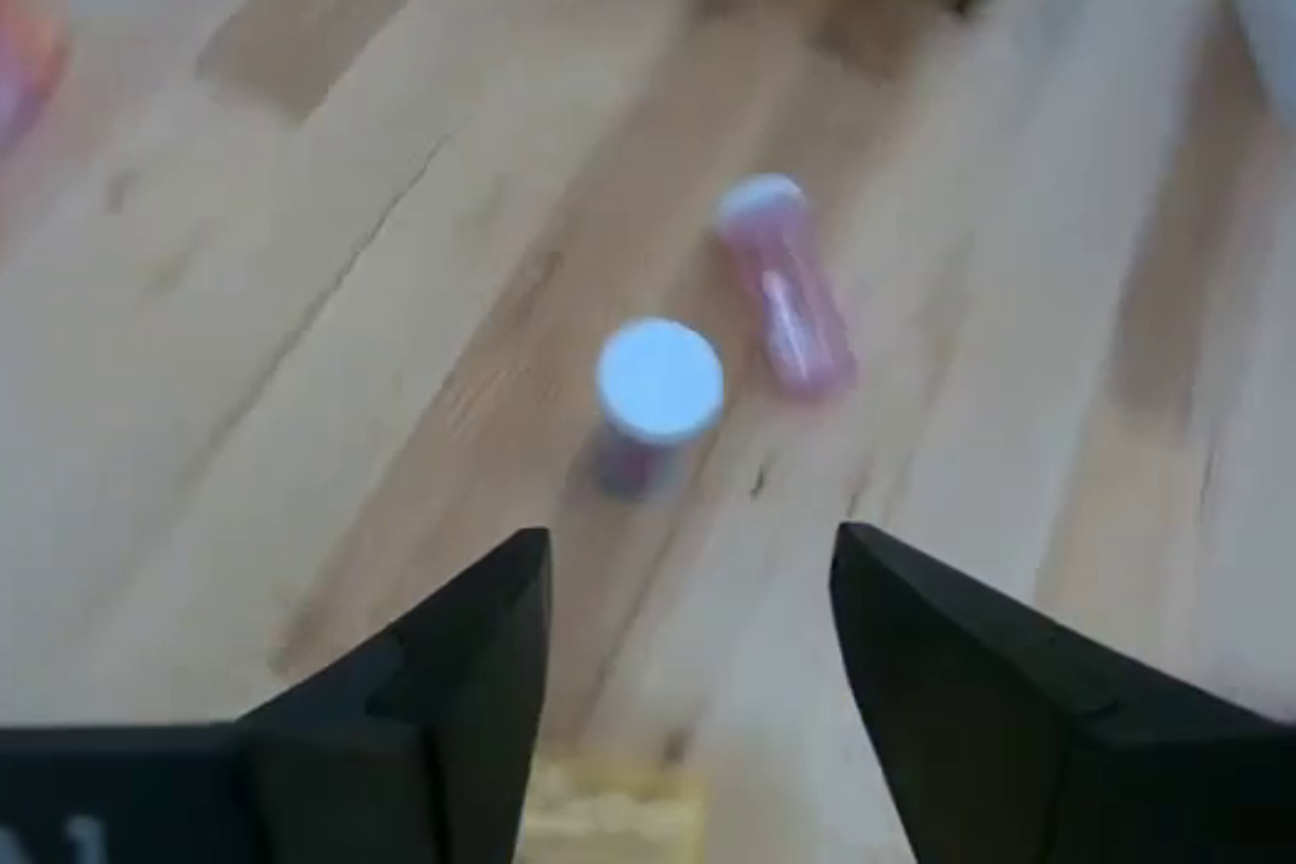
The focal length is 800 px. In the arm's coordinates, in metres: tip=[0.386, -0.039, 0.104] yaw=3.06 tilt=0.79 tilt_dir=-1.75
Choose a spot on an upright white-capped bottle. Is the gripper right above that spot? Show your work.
Upright white-capped bottle: pixel (657, 386)
Spot straight below the gripper: (618, 664)
Offset right in the picture: about 0.002 m
Offset up in the picture: about 0.048 m
Picture right, in the arm's axes = (cos(yaw), sin(yaw)) = (cos(3.06), sin(3.06)) = (-0.997, 0.082)
Picture up, in the arm's axes = (-sin(yaw), cos(yaw)) = (-0.082, -0.997)
Move = offset right * picture right + offset up * picture up = 0.002 * (-0.997, 0.082) + 0.048 * (-0.082, -0.997) = (-0.006, -0.048) m
Goal = tip + move = (0.386, -0.039) + (-0.006, -0.048) = (0.380, -0.087) m
Distance to move = sqrt((-0.006)^2 + (-0.048)^2) = 0.048 m
Lined up (within 0.02 m)? 0.048 >= 0.02, so no
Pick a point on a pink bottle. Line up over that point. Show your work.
Pink bottle: pixel (788, 309)
Spot straight below the gripper: (618, 664)
Offset right in the picture: about 0.049 m
Offset up in the picture: about 0.099 m
Picture right, in the arm's axes = (cos(yaw), sin(yaw)) = (cos(3.06), sin(3.06)) = (-0.997, 0.082)
Picture up, in the arm's axes = (-sin(yaw), cos(yaw)) = (-0.082, -0.997)
Move = offset right * picture right + offset up * picture up = 0.049 * (-0.997, 0.082) + 0.099 * (-0.082, -0.997) = (-0.057, -0.095) m
Goal = tip + move = (0.386, -0.039) + (-0.057, -0.095) = (0.329, -0.134) m
Distance to move = sqrt((-0.057)^2 + (-0.095)^2) = 0.111 m
Lined up already (within 0.02 m)? 0.111 >= 0.02, so no
